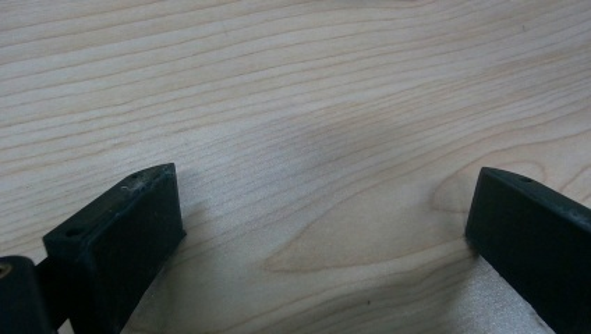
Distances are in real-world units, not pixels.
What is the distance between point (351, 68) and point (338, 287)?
86mm

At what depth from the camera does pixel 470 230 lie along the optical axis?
93mm

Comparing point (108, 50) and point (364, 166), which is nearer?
point (364, 166)

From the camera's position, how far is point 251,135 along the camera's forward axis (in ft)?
0.37

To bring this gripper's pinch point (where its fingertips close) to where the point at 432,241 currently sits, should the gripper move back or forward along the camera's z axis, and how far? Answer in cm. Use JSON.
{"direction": "back", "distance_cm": 1.8}

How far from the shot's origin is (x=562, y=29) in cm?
13.6

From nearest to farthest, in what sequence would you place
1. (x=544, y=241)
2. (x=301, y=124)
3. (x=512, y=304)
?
(x=544, y=241), (x=512, y=304), (x=301, y=124)

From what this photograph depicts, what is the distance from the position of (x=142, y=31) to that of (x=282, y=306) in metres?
0.13

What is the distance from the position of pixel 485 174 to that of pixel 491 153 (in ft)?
0.12

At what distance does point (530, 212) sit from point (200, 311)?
0.289 feet

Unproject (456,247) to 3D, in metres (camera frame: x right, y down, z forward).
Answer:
(0.051, 0.025, 0.095)

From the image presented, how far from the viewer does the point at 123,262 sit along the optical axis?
0.06 meters

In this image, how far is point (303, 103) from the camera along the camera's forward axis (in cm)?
11.8

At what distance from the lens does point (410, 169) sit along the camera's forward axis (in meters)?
0.11

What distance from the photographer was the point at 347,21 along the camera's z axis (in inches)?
5.43

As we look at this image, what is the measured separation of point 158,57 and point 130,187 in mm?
79

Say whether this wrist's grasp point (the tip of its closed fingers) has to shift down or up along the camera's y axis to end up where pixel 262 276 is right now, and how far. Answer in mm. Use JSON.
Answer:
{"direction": "down", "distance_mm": 25}

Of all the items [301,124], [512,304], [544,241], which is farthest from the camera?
[301,124]

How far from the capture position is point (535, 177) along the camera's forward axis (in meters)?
0.10

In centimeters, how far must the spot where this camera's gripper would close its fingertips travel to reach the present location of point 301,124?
2.5

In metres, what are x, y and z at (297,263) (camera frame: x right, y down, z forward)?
(0.001, 0.030, 0.092)

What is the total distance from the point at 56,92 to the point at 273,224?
0.10 m

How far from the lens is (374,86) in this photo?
12.2cm

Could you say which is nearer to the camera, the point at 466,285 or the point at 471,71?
the point at 466,285

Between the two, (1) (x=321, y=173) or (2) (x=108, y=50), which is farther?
(2) (x=108, y=50)

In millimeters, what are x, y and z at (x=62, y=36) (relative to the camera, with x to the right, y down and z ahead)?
(-104, -58, 133)

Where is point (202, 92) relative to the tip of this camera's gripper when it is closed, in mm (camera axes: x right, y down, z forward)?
(-47, -37, 7)
